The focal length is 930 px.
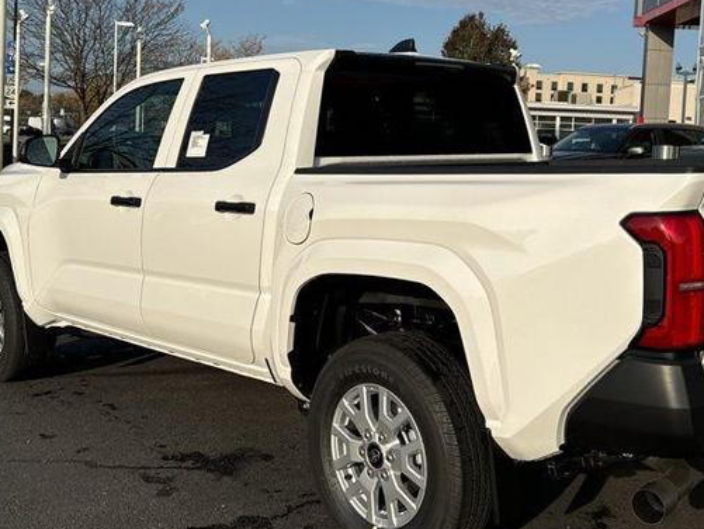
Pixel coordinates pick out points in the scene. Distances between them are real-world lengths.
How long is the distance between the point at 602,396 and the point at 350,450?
1167 mm

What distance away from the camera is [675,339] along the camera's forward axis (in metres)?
2.75

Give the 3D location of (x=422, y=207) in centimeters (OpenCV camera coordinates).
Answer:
(25, -20, 328)

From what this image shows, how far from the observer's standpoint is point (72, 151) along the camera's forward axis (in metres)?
5.50

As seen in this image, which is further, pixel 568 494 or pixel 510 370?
pixel 568 494

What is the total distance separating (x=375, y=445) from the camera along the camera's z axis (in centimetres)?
355

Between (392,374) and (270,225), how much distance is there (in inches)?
37.0

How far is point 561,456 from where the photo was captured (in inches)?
125

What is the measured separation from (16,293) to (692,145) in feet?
34.0

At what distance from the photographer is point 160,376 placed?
6.23 m

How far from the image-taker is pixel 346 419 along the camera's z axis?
3670mm

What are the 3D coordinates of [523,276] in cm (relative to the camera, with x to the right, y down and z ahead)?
(55, 4, 296)

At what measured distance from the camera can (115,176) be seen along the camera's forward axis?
16.3 feet

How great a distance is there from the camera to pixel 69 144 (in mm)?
5528

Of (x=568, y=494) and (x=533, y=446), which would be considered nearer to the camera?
(x=533, y=446)

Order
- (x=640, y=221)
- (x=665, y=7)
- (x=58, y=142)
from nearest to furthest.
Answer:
1. (x=640, y=221)
2. (x=58, y=142)
3. (x=665, y=7)

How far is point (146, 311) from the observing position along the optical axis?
4.73 metres

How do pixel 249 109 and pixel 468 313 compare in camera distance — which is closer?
pixel 468 313

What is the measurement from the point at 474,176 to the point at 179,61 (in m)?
37.4

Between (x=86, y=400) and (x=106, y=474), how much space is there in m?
1.29

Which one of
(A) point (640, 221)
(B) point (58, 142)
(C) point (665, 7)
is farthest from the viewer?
(C) point (665, 7)

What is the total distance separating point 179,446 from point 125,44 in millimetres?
32879

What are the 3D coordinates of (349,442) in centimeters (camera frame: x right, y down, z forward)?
(-1, 68, 366)
